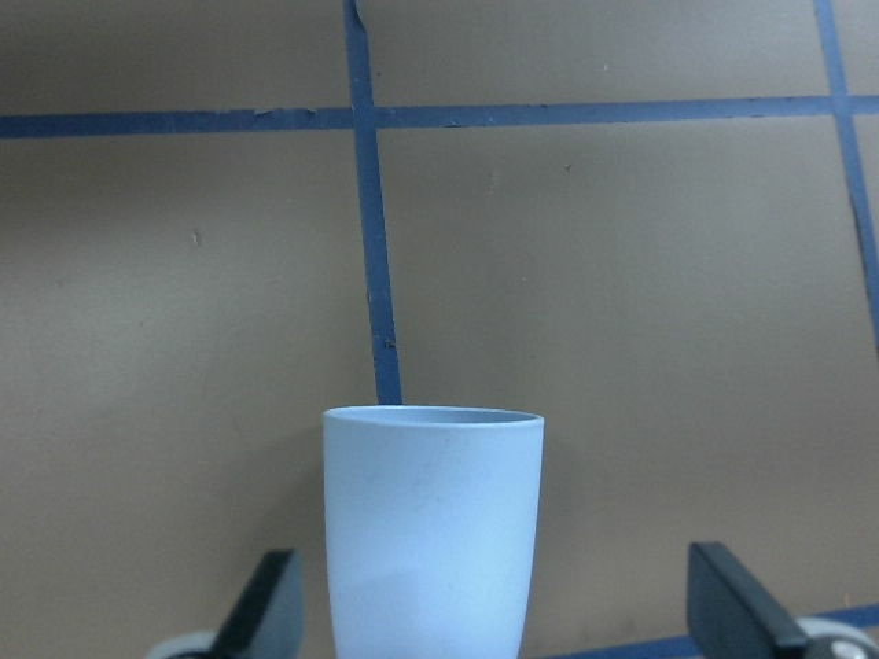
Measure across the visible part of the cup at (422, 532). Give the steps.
Actual size: about 7.9 cm
Opposite edges: (327, 532), (534, 532)
Apparent size = 534 - 327 = 207 px
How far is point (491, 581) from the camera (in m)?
0.228
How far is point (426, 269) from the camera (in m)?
0.311
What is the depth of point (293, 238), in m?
0.305
